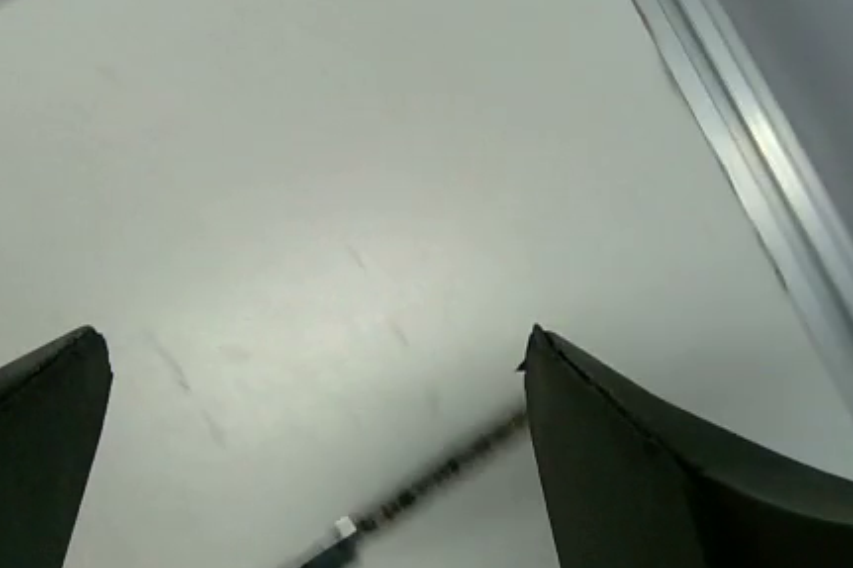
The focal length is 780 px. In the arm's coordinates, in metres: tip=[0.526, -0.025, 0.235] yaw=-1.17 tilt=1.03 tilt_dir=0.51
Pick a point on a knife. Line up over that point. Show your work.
Knife: pixel (333, 553)
Going straight down, the gripper lands at: (421, 362)
Offset right in the picture ≈ -0.042 m
Offset up in the picture ≈ -0.089 m
Picture right, in the arm's axes = (cos(yaw), sin(yaw)) = (cos(-1.17), sin(-1.17)) = (0.390, -0.921)
Picture up, in the arm's axes = (-sin(yaw), cos(yaw)) = (0.921, 0.390)
Move = offset right × picture right + offset up × picture up = -0.042 × (0.390, -0.921) + (-0.089) × (0.921, 0.390) = (-0.098, 0.004) m
Target = tip + move = (0.526, -0.025) + (-0.098, 0.004) = (0.428, -0.021) m
Length of the move = √((-0.098)² + 0.004²) = 0.098 m
Already lined up (within 0.02 m)? 0.098 ≥ 0.02, so no
